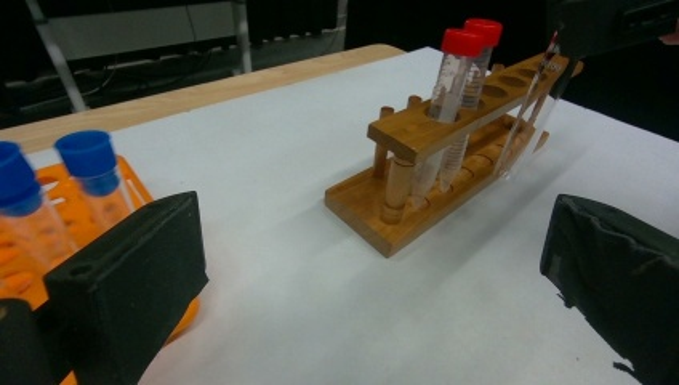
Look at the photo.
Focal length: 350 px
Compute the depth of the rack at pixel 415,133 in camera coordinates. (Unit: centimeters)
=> 19.1
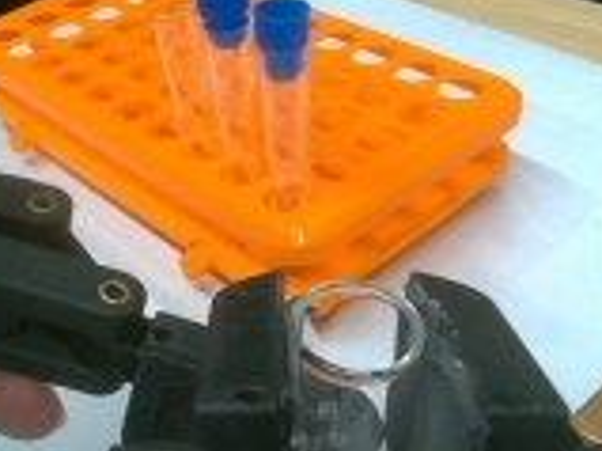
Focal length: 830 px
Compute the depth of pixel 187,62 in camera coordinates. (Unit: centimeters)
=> 27.1
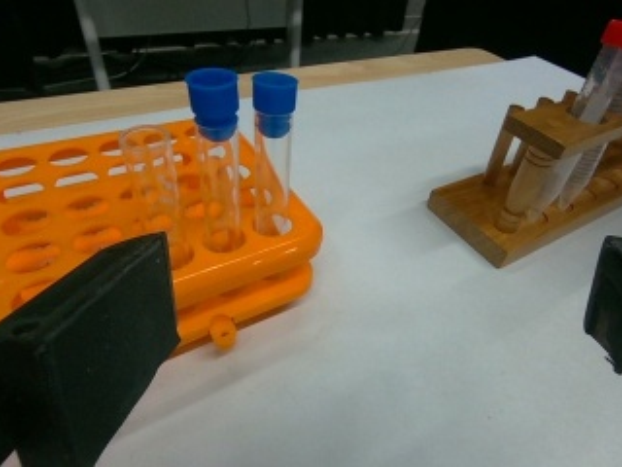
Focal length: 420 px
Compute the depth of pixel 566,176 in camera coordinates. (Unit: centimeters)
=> 24.0
